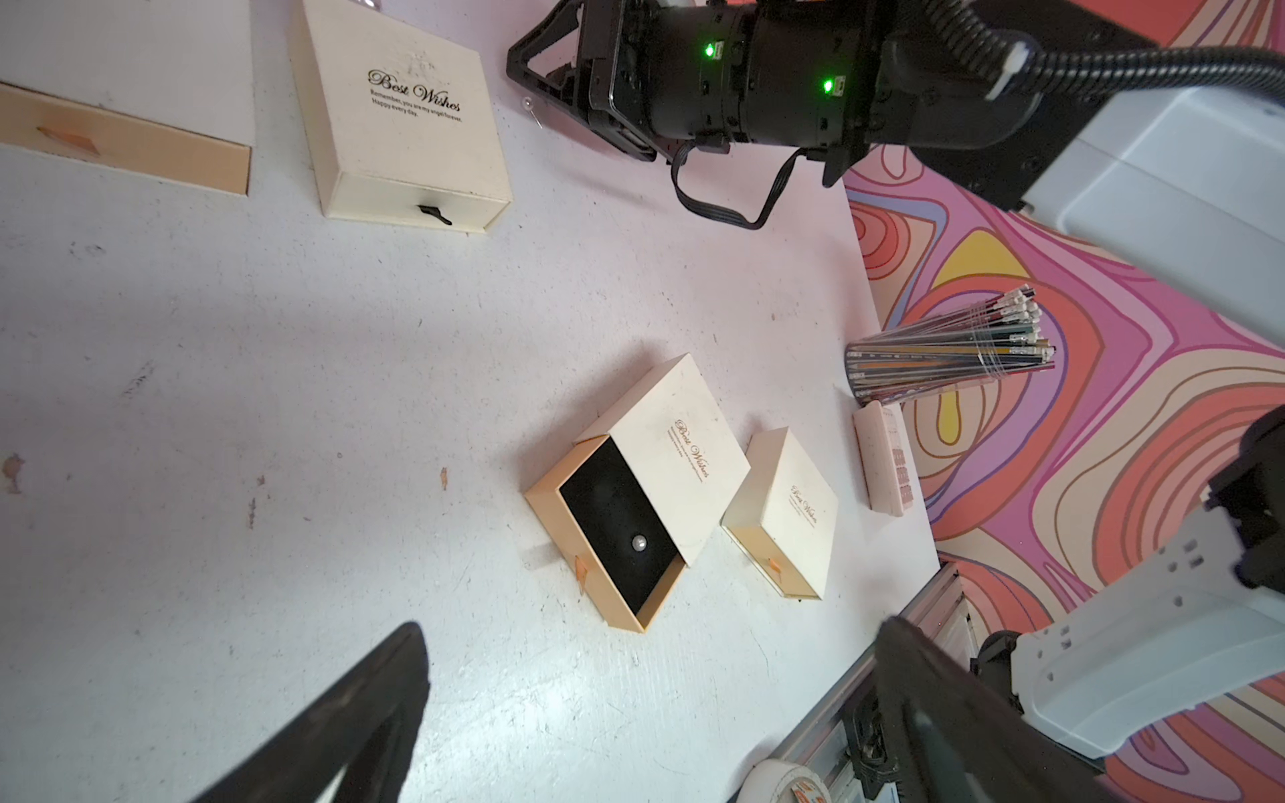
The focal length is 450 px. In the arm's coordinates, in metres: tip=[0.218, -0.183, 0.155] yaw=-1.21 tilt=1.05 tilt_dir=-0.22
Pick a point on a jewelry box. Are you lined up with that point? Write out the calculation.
Jewelry box: pixel (660, 432)
Spot straight below the gripper: (415, 609)
Error right in the image ≈ 0.114 m
Error up in the image ≈ 0.087 m
Image right, in the arm's axes = (cos(yaw), sin(yaw)) = (cos(-1.21), sin(-1.21)) = (0.353, -0.936)
Image up, in the arm's axes = (-sin(yaw), cos(yaw)) = (0.936, 0.353)
Move = error right · image right + error up · image up = 0.114 · (0.353, -0.936) + 0.087 · (0.936, 0.353) = (0.122, -0.076) m
Goal = tip + move = (0.218, -0.183) + (0.122, -0.076) = (0.340, -0.259) m
Distance to move = √(0.122² + (-0.076)²) = 0.144 m
Lined up (within 0.02 m)? 0.144 ≥ 0.02, so no
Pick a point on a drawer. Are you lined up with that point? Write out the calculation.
Drawer: pixel (551, 497)
Spot straight below the gripper: (415, 609)
Error right in the image ≈ 0.050 m
Error up in the image ≈ 0.046 m
Image right, in the arm's axes = (cos(yaw), sin(yaw)) = (cos(-1.21), sin(-1.21)) = (0.353, -0.936)
Image up, in the arm's axes = (-sin(yaw), cos(yaw)) = (0.936, 0.353)
Move = error right · image right + error up · image up = 0.050 · (0.353, -0.936) + 0.046 · (0.936, 0.353) = (0.061, -0.031) m
Goal = tip + move = (0.218, -0.183) + (0.061, -0.031) = (0.279, -0.214) m
Distance to move = √(0.061² + (-0.031)²) = 0.068 m
Lined up (within 0.02 m)? 0.068 ≥ 0.02, so no
